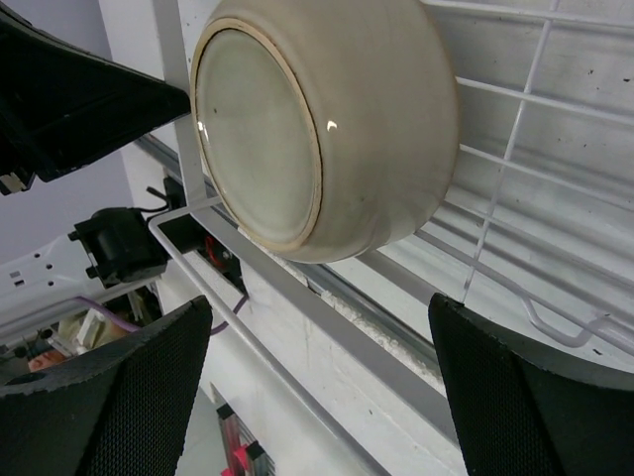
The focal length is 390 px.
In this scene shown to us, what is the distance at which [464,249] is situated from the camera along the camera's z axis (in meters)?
0.240

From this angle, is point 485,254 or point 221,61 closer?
point 221,61

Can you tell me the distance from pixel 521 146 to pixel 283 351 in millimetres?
394

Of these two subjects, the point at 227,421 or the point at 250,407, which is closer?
the point at 250,407

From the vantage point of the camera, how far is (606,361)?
0.198 m

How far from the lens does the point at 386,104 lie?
0.460 feet

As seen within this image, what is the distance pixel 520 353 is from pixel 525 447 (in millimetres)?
19

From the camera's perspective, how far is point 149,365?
0.094m

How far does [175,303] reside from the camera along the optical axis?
0.831 meters

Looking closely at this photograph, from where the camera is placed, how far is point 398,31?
14.2cm

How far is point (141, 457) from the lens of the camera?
8.9cm

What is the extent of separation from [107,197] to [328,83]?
0.724 meters

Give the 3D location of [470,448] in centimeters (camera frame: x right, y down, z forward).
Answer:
(4.1, 5.8, 10.9)

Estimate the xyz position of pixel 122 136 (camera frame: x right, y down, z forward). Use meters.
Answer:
(-0.109, -0.058, 0.208)

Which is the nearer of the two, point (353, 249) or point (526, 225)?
point (353, 249)

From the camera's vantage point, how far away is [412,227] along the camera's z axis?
0.187 meters

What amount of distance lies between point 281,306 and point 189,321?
33.3 cm
